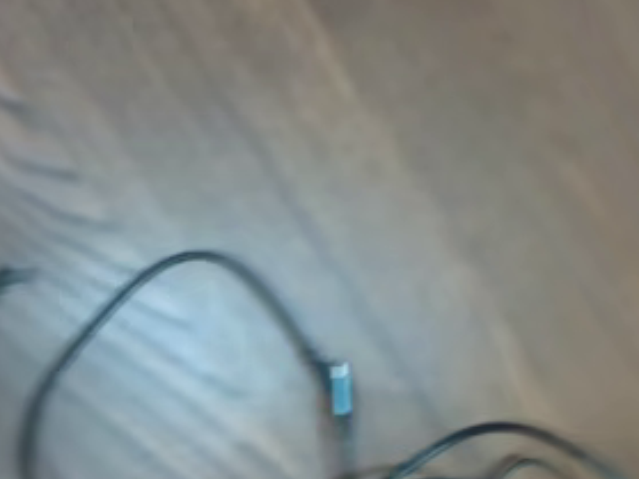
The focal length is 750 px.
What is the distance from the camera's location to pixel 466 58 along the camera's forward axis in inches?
19.08

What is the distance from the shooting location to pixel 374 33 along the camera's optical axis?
1.518ft

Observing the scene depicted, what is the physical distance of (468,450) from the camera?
46.2 cm

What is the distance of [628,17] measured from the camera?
53.7cm

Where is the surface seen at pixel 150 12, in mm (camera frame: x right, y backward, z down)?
(-86, -418, -117)

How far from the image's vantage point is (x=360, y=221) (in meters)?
0.449

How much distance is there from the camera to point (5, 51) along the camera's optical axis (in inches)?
15.44

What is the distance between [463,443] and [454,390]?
0.035 meters

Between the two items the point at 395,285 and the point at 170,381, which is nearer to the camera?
the point at 170,381

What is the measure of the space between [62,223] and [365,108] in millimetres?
181

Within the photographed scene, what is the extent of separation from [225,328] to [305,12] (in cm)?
18.7

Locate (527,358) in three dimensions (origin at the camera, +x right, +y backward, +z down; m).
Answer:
(0.140, -0.483, 0.080)

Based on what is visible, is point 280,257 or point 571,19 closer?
point 280,257

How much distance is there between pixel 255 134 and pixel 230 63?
0.040 m

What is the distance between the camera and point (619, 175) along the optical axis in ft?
1.713

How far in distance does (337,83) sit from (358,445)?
214mm

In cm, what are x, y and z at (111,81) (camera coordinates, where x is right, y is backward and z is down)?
(-10.4, -40.8, -8.0)

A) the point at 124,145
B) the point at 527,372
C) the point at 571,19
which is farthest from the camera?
the point at 571,19

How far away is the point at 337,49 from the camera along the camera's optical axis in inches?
17.84

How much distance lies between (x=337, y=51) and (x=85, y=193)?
16.4cm

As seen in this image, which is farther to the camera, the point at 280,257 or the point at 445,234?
the point at 445,234

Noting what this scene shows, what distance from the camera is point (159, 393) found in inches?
15.78

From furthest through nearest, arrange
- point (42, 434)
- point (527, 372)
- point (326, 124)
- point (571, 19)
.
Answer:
point (571, 19) > point (527, 372) > point (326, 124) > point (42, 434)
